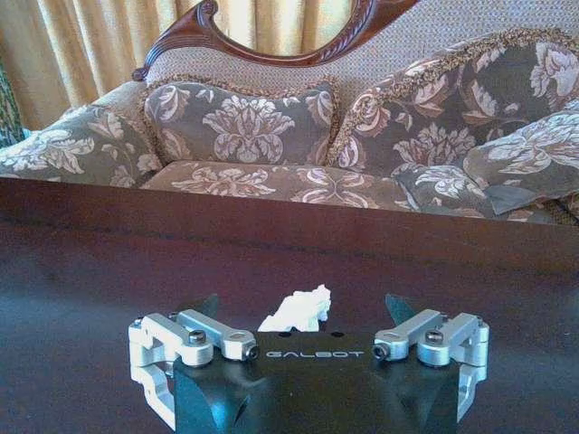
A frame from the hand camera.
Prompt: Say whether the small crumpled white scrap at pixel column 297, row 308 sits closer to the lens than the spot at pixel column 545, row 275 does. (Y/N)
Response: Y

